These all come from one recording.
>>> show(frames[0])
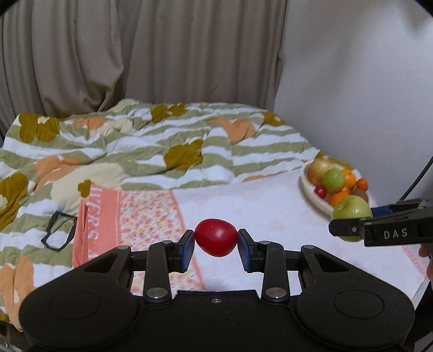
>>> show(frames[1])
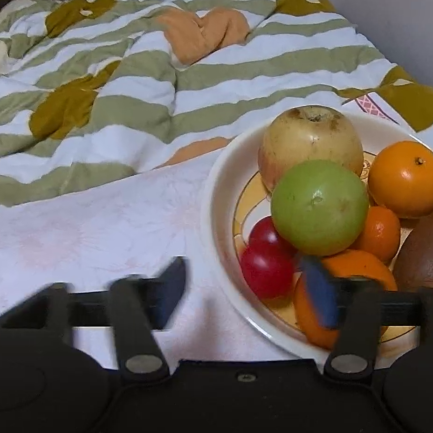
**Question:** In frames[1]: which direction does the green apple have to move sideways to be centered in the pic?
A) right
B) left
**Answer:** B

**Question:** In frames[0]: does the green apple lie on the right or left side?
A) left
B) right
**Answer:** B

